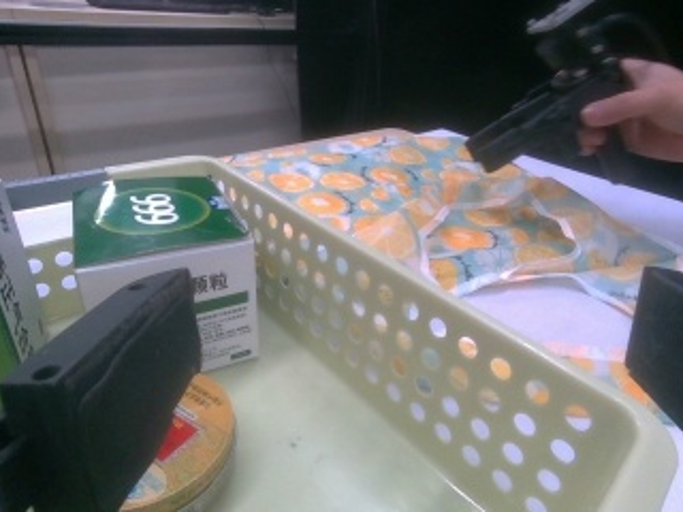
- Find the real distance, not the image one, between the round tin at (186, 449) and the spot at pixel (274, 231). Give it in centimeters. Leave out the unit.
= 12.3
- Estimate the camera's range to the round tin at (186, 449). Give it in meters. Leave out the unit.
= 0.183
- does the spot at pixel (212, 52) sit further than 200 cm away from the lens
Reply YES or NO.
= NO
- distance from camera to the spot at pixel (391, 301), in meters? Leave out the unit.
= 0.205
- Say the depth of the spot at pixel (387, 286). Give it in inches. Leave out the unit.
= 8.0
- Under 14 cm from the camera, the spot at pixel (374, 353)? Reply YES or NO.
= NO
